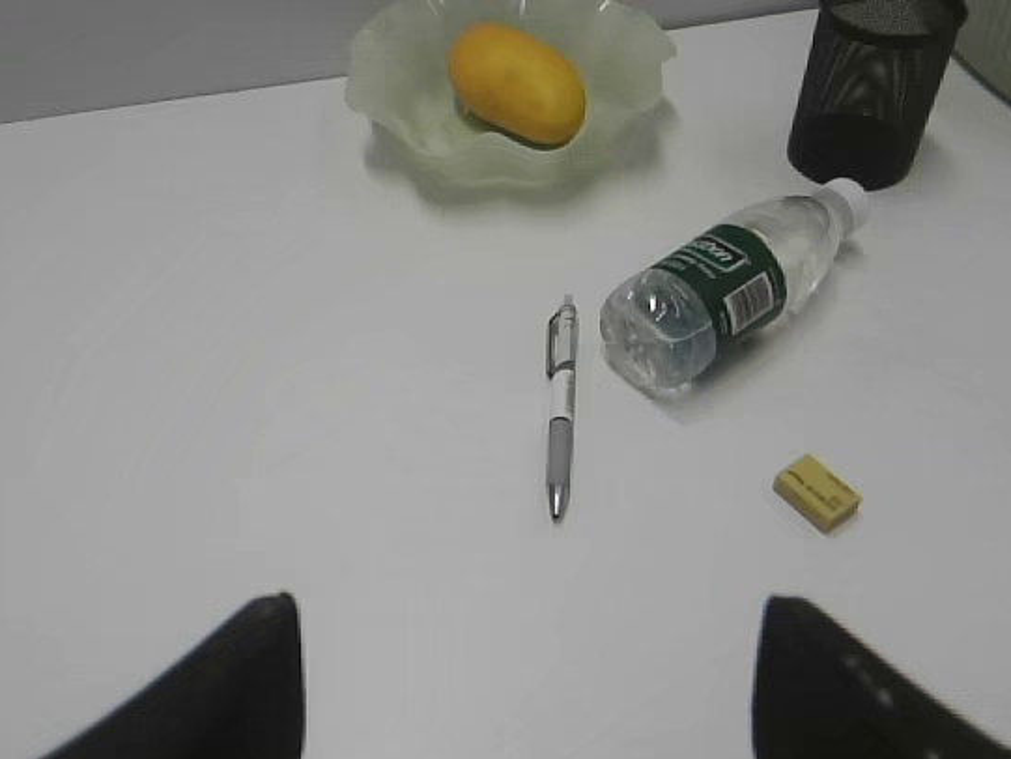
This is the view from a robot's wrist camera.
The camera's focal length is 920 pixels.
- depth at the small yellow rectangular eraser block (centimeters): 41.6
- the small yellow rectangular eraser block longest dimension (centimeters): 3.4
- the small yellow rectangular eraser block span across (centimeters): 2.3
